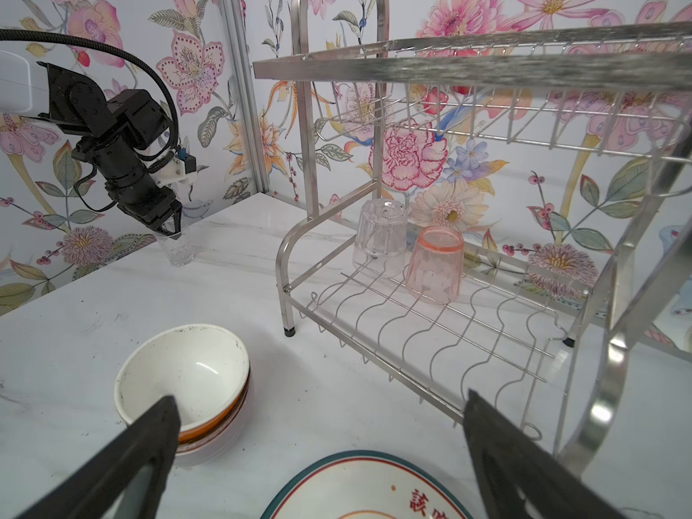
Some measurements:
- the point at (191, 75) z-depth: 24.3 in
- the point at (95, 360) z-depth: 15.4 in
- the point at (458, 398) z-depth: 14.5 in
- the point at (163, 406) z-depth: 3.3 in
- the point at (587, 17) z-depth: 14.3 in
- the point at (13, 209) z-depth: 18.1 in
